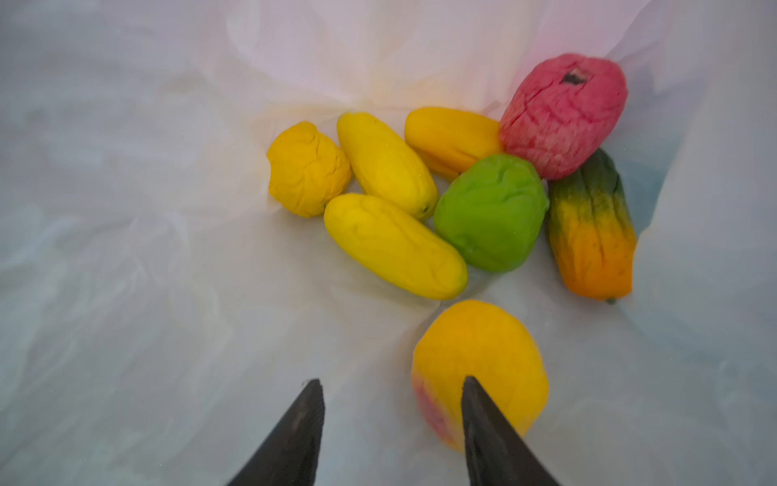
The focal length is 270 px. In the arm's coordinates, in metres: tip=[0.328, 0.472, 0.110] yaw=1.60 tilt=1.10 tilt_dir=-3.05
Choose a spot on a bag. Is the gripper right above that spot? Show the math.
Bag: at (182, 299)
Spot straight below the gripper: (405, 419)
Offset right in the image ≈ -0.182 m
Offset up in the image ≈ 0.077 m
Image right, in the arm's axes = (cos(yaw), sin(yaw)) = (cos(1.60), sin(1.60)) = (-0.029, 1.000)
Image up, in the arm's axes = (-sin(yaw), cos(yaw)) = (-1.000, -0.029)
Move = offset right × image right + offset up × image up = -0.182 × (-0.029, 1.000) + 0.077 × (-1.000, -0.029) = (-0.072, -0.184) m
New position = tip + move = (0.328, 0.472) + (-0.072, -0.184) = (0.256, 0.288) m
Length of the move = √((-0.072)² + (-0.184)²) = 0.198 m
Lined up (within 0.02 m)? 0.198 ≥ 0.02, so no
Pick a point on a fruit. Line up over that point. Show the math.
Fruit: at (389, 169)
Spot straight below the gripper: (405, 419)
Offset right in the image ≈ -0.006 m
Offset up in the image ≈ 0.153 m
Image right, in the arm's axes = (cos(yaw), sin(yaw)) = (cos(1.60), sin(1.60)) = (-0.029, 1.000)
Image up, in the arm's axes = (-sin(yaw), cos(yaw)) = (-1.000, -0.029)
Move = offset right × image right + offset up × image up = -0.006 × (-0.029, 1.000) + 0.153 × (-1.000, -0.029) = (-0.153, -0.010) m
New position = tip + move = (0.328, 0.472) + (-0.153, -0.010) = (0.175, 0.462) m
Length of the move = √((-0.153)² + (-0.010)²) = 0.153 m
Lined up before moving (within 0.02 m)? 0.153 ≥ 0.02, so no
